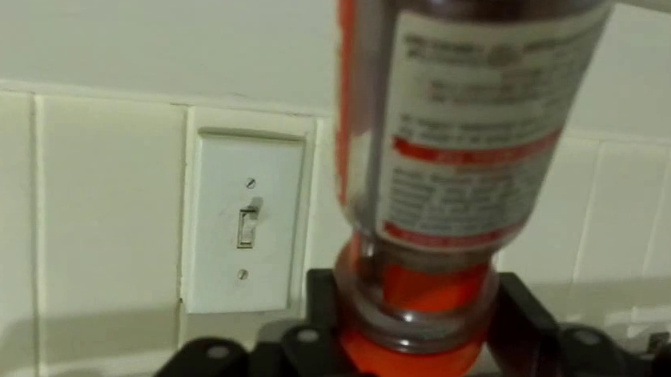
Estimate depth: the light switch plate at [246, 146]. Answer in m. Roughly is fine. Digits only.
0.35
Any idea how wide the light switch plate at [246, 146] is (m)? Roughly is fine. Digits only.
0.07
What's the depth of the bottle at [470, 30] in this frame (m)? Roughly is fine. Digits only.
0.09
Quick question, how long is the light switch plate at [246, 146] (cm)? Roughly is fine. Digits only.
13
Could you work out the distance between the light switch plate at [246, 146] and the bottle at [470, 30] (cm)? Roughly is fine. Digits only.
27
